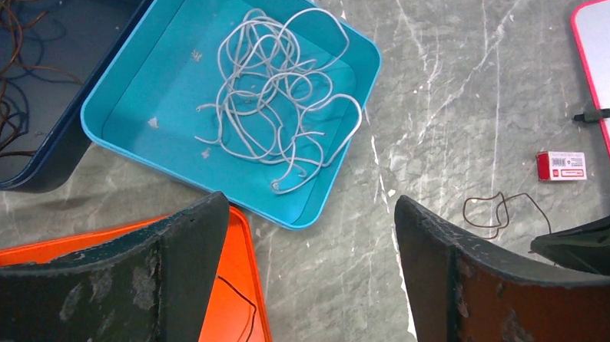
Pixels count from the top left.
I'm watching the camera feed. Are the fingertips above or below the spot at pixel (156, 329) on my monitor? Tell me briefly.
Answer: The fingertips appear above the spot at pixel (156, 329) in the shot.
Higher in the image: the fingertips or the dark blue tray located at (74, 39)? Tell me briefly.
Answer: In the image, the dark blue tray located at (74, 39) appears higher than the fingertips.
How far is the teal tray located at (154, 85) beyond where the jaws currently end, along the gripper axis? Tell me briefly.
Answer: It's 5.8 in.
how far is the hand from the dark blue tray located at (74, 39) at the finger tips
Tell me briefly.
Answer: I'd put it at 10.2 in.
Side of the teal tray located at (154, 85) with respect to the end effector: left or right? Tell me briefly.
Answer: Left, judging by the image.
